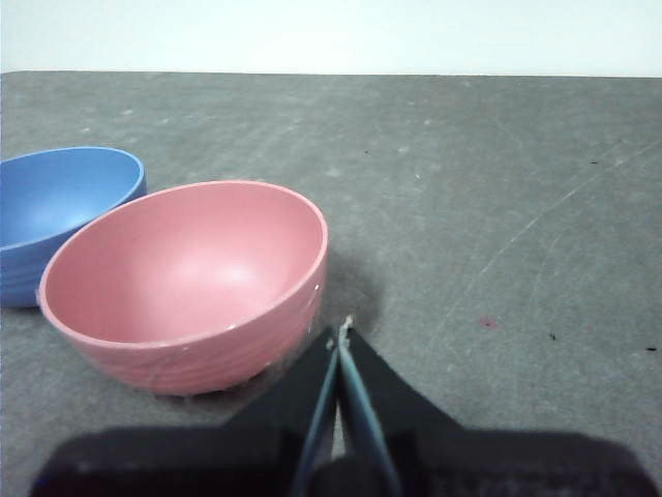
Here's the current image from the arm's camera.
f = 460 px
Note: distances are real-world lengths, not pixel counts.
est. distance the point at [402, 174] to the point at [187, 186] ... 23 cm
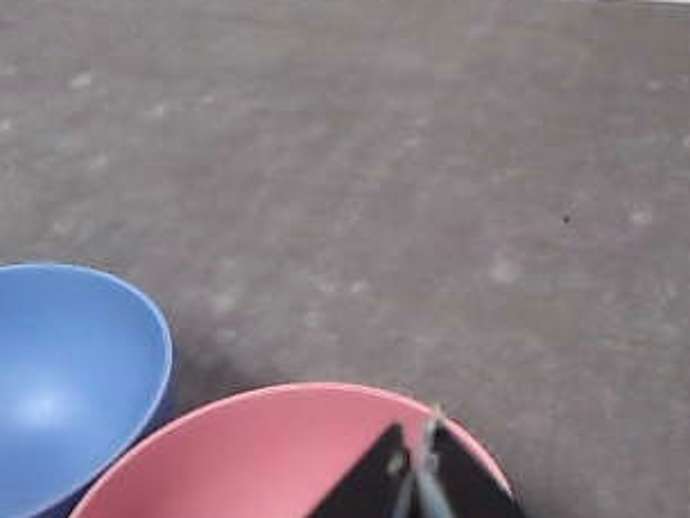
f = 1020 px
est. distance the point at [7, 338] to the point at [84, 177] ... 20 cm
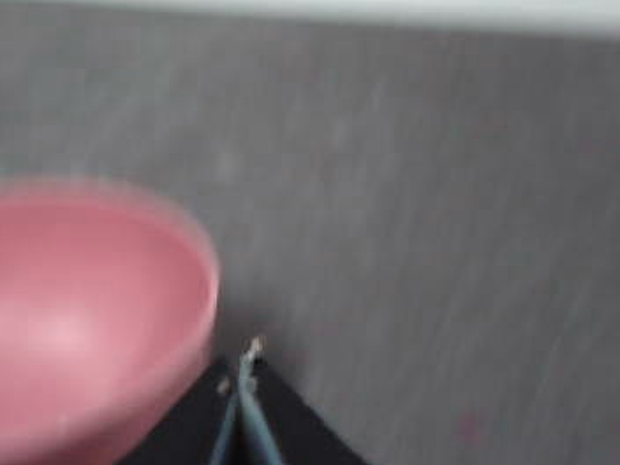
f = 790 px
est. distance the point at [347, 319] to the point at [94, 434] ... 18 cm
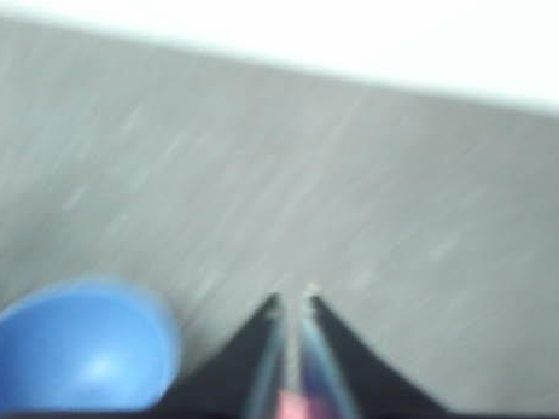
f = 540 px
est. distance the point at [366, 367] to the point at [331, 80] ... 68 cm
